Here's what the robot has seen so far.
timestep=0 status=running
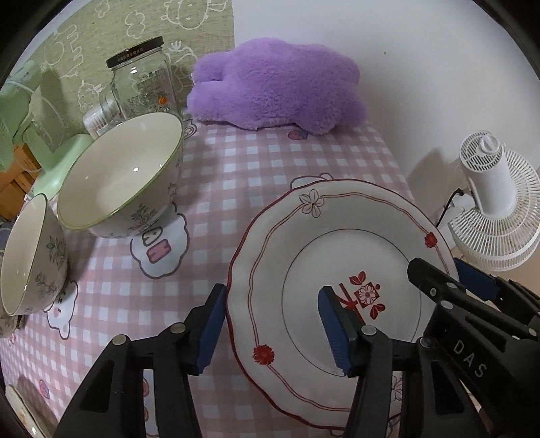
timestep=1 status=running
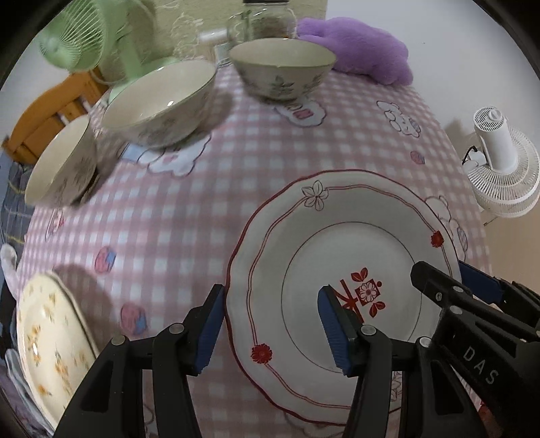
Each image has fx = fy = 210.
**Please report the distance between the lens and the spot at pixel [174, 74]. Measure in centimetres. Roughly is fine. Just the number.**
16

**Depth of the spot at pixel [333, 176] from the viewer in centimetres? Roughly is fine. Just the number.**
14

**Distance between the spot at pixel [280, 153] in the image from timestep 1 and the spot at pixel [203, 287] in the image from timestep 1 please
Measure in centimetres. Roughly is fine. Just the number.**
14

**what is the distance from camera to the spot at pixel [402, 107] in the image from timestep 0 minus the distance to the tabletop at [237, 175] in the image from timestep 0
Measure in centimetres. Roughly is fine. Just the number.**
8

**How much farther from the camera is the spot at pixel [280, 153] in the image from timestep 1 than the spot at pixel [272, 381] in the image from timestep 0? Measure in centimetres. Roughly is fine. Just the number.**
10

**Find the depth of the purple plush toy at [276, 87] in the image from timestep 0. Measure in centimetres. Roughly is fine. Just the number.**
18

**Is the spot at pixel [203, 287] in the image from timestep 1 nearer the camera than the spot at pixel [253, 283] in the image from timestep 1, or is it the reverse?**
spot at pixel [253, 283] in the image from timestep 1

